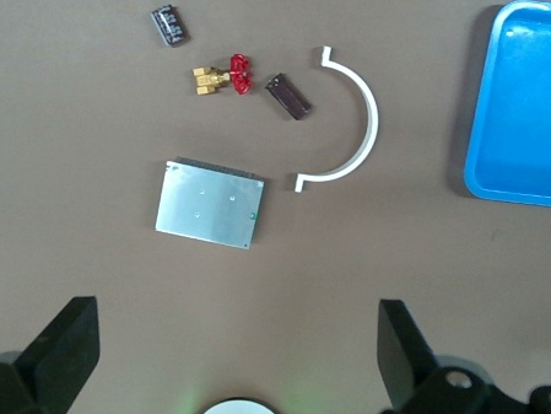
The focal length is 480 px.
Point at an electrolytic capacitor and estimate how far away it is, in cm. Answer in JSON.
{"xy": [288, 98], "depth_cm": 62.6}
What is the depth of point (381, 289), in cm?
69.8
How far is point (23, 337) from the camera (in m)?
0.708
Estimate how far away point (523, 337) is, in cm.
71.4
